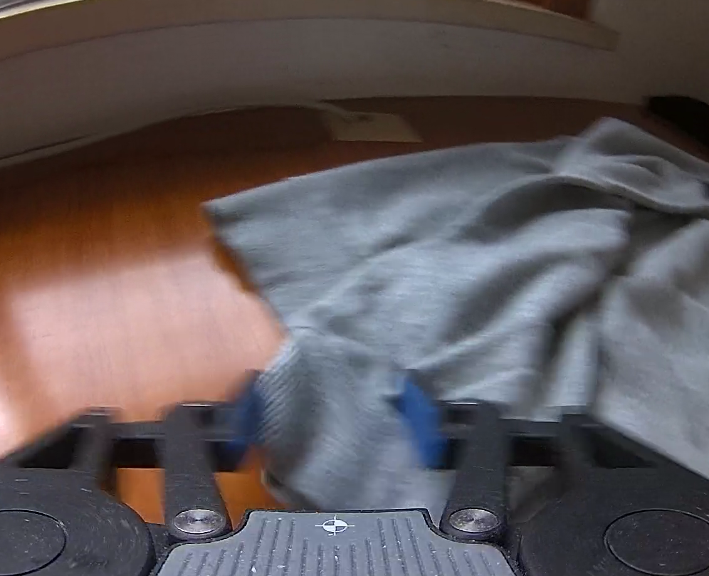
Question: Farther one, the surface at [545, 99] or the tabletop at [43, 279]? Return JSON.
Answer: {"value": "surface at [545, 99]"}

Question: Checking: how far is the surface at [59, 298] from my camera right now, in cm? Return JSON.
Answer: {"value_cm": 19.4}

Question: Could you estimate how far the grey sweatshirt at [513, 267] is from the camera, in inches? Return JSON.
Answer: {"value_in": 8.4}

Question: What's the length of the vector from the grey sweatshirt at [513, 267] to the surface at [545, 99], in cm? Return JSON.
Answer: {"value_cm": 41.4}

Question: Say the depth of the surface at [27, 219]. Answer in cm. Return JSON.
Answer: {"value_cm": 23.1}

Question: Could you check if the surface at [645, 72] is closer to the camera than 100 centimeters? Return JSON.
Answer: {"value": true}

